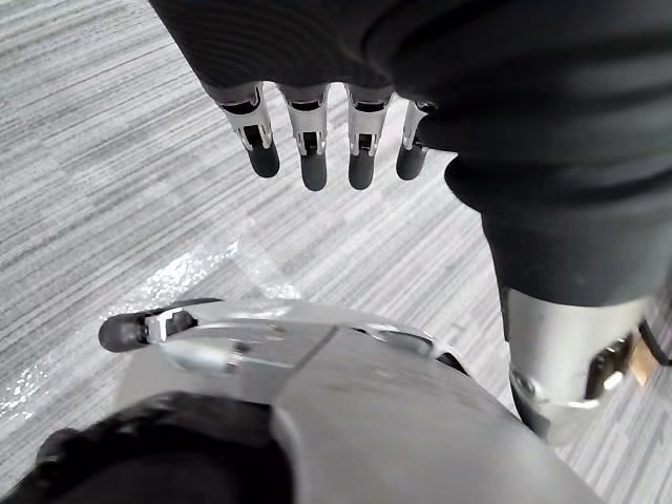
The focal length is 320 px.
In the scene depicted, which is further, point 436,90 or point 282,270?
point 282,270

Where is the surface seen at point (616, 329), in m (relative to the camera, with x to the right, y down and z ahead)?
(0.064, 0.016, 0.074)

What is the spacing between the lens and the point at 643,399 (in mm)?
919

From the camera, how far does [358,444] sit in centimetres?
9.2

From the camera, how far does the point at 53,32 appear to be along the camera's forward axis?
461mm

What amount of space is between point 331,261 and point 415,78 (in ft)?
1.749

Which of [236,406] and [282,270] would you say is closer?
[236,406]

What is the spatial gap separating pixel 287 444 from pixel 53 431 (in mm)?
518

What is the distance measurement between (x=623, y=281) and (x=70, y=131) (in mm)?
636

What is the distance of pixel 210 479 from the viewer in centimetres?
9.0

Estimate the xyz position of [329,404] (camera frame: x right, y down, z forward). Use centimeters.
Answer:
(-0.5, 5.0, 11.0)

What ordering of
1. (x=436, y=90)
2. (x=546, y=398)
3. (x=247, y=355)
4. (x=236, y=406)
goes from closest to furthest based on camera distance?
1. (x=436, y=90)
2. (x=546, y=398)
3. (x=236, y=406)
4. (x=247, y=355)

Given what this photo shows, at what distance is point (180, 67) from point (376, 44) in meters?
0.610

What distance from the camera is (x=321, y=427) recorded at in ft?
0.329

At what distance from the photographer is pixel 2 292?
0.416 m

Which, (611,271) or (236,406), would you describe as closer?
(611,271)

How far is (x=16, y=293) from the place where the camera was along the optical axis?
42.2 cm

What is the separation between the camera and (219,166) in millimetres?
535

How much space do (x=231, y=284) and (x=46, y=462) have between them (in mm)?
428

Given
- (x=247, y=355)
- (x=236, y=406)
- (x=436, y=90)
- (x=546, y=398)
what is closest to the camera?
(x=436, y=90)

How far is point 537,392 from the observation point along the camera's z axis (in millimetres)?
90

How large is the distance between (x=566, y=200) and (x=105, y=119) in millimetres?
618

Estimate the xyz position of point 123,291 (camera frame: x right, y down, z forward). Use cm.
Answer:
(-32.6, 4.4, 46.8)
